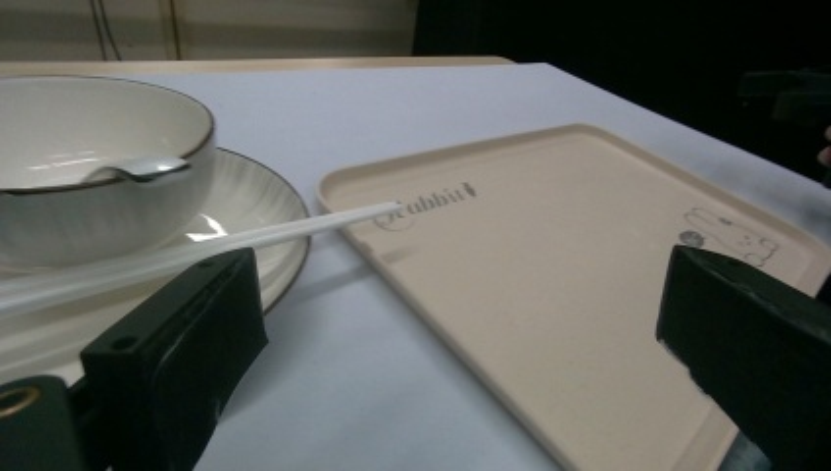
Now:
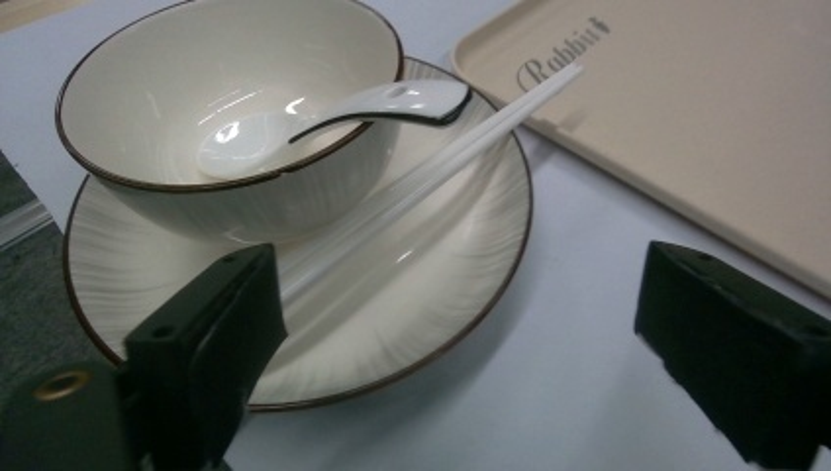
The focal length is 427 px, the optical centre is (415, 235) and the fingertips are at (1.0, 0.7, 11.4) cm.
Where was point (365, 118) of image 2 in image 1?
[118, 174]
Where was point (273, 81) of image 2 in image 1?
[120, 153]
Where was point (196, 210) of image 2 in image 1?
out of view
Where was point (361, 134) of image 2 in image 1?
[106, 185]
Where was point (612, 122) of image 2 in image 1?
[435, 263]
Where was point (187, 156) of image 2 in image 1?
out of view
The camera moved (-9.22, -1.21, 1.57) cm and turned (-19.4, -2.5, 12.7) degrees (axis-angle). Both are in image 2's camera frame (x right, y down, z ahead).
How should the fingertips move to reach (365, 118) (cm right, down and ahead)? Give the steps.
Match in image 1: (118, 174)
Lens distortion: small
Without the rotation = (118, 174) rotated by (19.4, 2.5, -12.7) degrees = (99, 91)
Disparity in x = 99 − 365 = -266 px
Pixels from centre = 99 − 415 = -316 px
Depth = (focal length × move right − pixels from centre × move ahead) ÷ disparity = (427 × (-9.22) − (-316) × 1.57) ÷ (-266) = (-3936.94 − (-496.12)) ÷ (-266) = -3440.82 ÷ (-266) = 12.9 cm
Right of the camera = (x − centre x) × depth ÷ focal length = (365 − 415) × 12.9 ÷ 427 = -1.5 cm
Down from the camera = (y − centre y) × depth ÷ focal length = (118 − 235) × 12.9 ÷ 427 = -3.5 cm
Offset = (right, down, depth) − fingertips = (-1.5, -3.5, 12.9) − (1.0, 0.7, 11.4) = (-2.5, -4.2, 1.5) cm
Between the fingers? no
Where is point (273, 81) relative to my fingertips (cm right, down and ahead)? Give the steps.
Match in image 1: (120, 153)
Lens distortion: small
Without the rotation = (120, 153) rotated by (19.4, 2.5, -12.7) degrees = (90, 68)
Disparity in x = 90 − 273 = -183 px
Pixels from centre = 90 − 415 = -325 px
Depth = (focal length × move right − pixels from centre × move ahead) ÷ disparity = (427 × (-9.22) − (-325) × 1.57) ÷ (-183) = (-3936.94 − (-510.25)) ÷ (-183) = -3426.69 ÷ (-183) = 18.7 cm
Right of the camera = (x − centre x) × depth ÷ focal length = (273 − 415) × 18.7 ÷ 427 = -6.2 cm
Down from the camera = (y − centre y) × depth ÷ focal length = (81 − 235) × 18.7 ÷ 427 = -6.7 cm
Offset = (right, down, depth) − fingertips = (-6.2, -6.7, 18.7) − (1.0, 0.7, 11.4) = (-7.2, -7.4, 7.3) cm
Between the fingers? no
